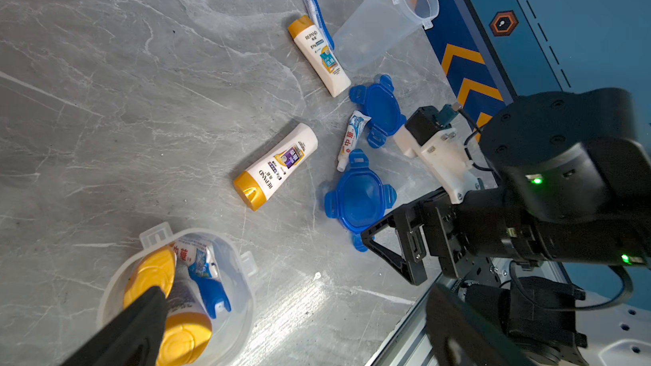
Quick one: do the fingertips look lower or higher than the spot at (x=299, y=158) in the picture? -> lower
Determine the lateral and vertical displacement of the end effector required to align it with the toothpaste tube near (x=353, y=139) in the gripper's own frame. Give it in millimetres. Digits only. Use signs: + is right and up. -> (82, -81)
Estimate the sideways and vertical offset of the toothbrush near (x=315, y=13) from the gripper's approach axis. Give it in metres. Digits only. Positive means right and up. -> (0.028, 0.073)
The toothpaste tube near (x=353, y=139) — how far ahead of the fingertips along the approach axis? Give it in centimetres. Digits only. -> 29.8
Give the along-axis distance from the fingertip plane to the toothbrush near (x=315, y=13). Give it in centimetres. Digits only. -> 40.6
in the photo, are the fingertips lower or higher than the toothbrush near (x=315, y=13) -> lower
